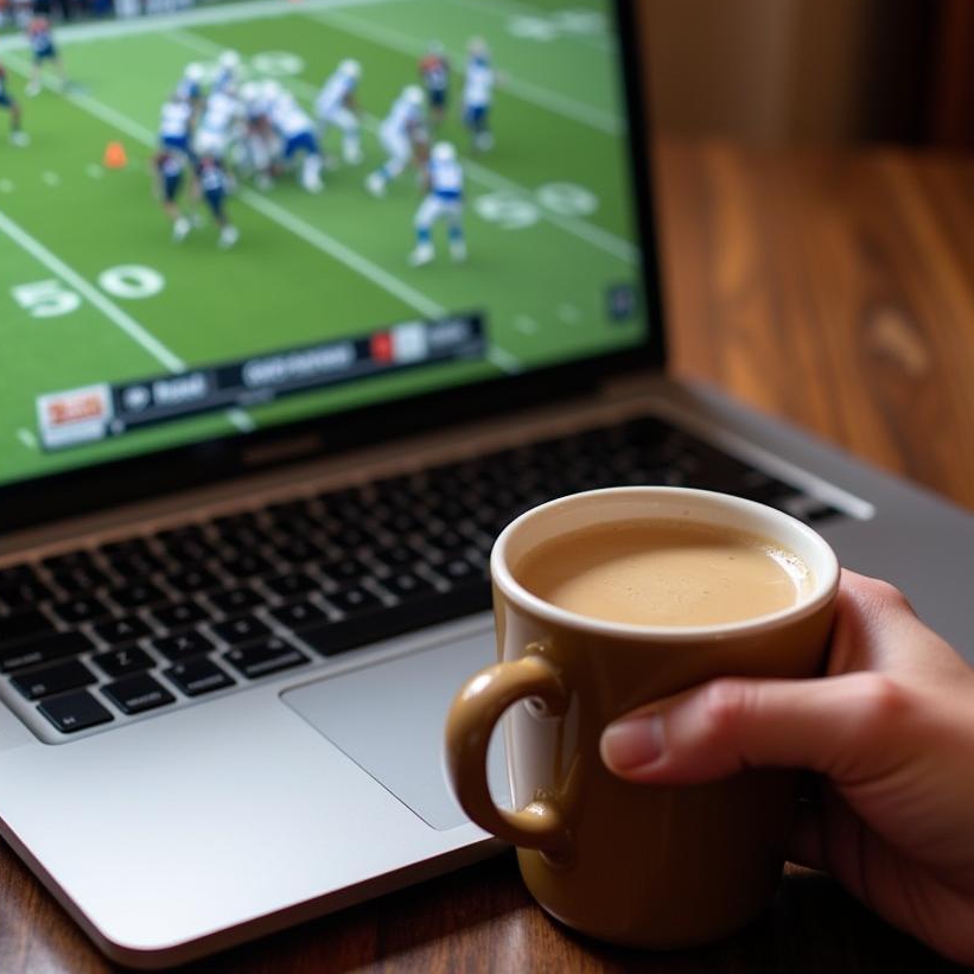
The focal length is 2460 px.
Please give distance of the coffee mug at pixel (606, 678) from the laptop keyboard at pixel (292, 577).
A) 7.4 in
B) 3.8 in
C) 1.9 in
A
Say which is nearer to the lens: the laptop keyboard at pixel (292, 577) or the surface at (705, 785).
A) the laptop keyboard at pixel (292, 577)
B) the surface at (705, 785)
B
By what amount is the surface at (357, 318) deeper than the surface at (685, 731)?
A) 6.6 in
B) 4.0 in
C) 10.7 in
C
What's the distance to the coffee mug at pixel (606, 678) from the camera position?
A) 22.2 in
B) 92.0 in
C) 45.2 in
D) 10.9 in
A
